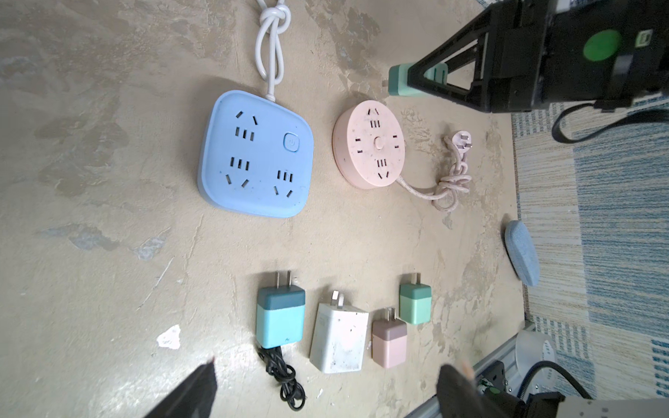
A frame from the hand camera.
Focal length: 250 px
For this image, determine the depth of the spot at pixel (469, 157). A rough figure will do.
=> around 19 in
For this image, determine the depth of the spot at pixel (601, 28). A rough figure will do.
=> around 6 in
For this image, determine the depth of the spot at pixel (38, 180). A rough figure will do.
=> around 6 in
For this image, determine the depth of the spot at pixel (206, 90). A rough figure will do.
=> around 8 in
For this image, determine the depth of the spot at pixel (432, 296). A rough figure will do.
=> around 16 in
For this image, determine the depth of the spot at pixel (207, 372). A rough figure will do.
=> around 3 in
